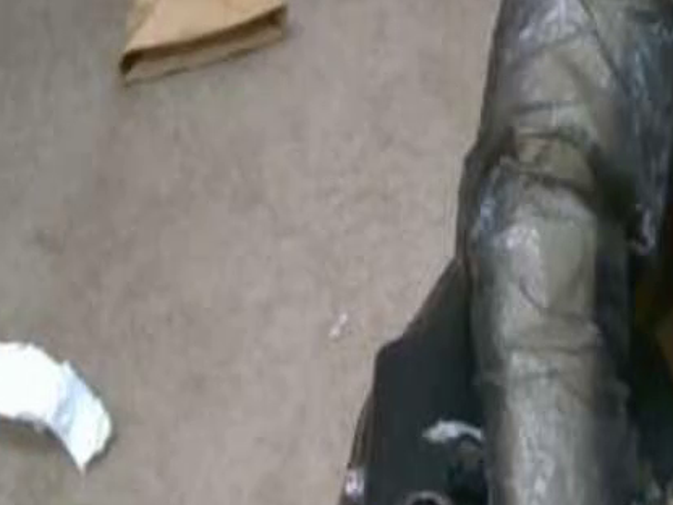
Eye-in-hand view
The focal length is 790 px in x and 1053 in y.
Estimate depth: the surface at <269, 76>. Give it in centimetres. about 94.7 centimetres
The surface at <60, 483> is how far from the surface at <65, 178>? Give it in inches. about 12.0 inches
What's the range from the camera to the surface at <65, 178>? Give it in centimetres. about 84.7 centimetres
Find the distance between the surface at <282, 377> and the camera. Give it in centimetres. about 67.3 centimetres
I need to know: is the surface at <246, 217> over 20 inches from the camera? yes
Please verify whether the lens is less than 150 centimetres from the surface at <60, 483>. yes
